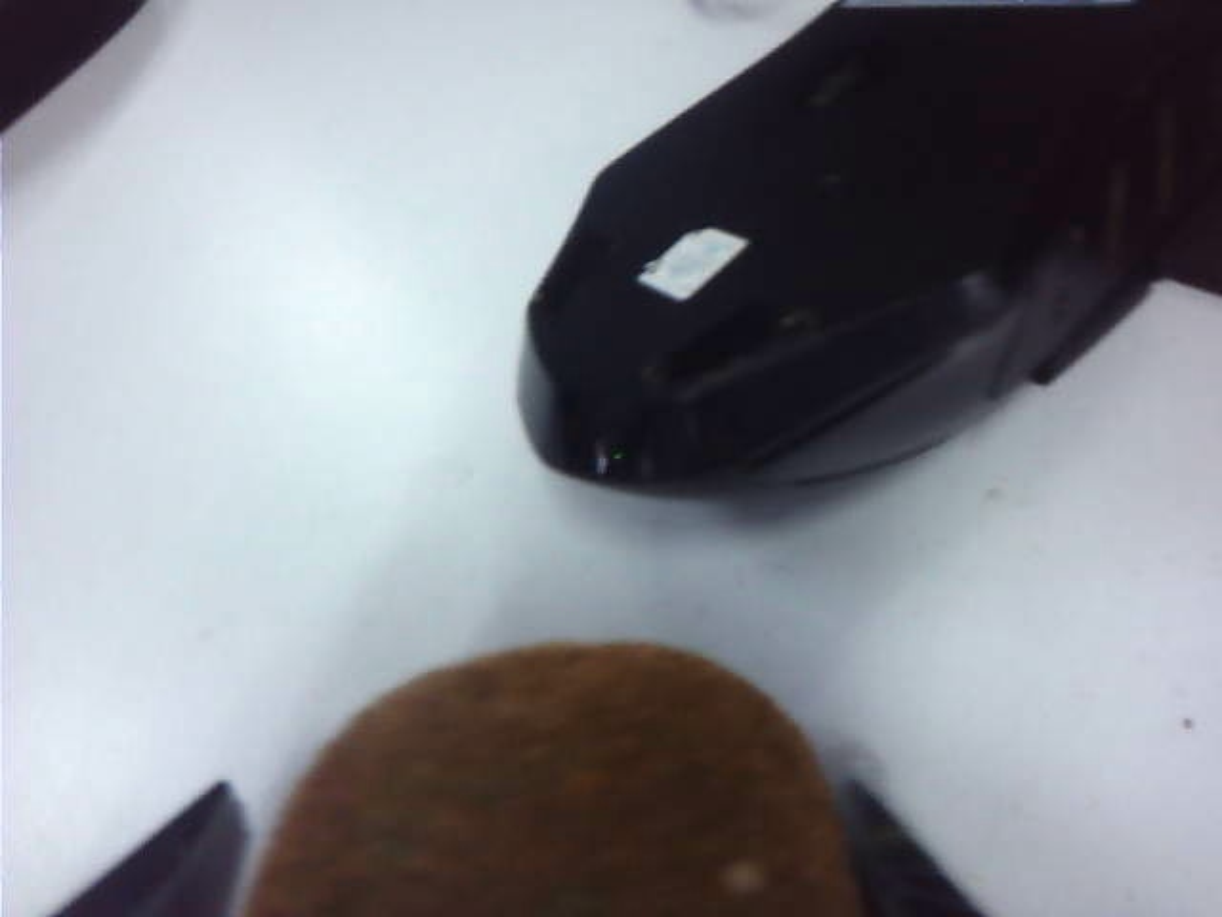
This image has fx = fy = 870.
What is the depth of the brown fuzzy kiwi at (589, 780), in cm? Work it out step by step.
Real size ≈ 5.8 cm
Edges: (304, 780), (823, 780)
Size in pixels = 823 - 304 = 519 px
Distance = focal length · real size / size in pixels = 870 · 5.8 / 519 = 9.7 cm
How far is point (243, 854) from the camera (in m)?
0.096
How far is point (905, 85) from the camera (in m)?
0.103
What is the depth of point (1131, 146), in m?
0.093
